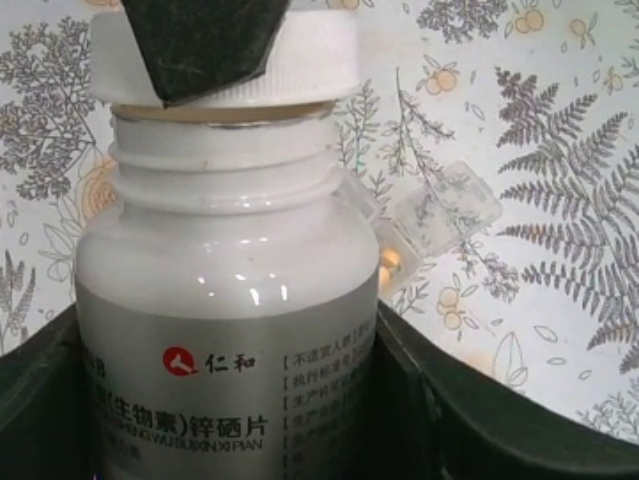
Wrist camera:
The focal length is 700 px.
<question>Looking at this photo, what's the depth of the spot at pixel 455,216? No need to be exact.</question>
<answer>Looks like 0.33 m.</answer>
<question>The spot at pixel 461,445 from the spot at pixel 202,36, distance? No need to be exact.</question>
<answer>My estimate is 0.05 m.</answer>
<question>How far away does the spot at pixel 16,181 sit from the point where this was shot? No need to be exact.</question>
<answer>Close to 0.29 m.</answer>
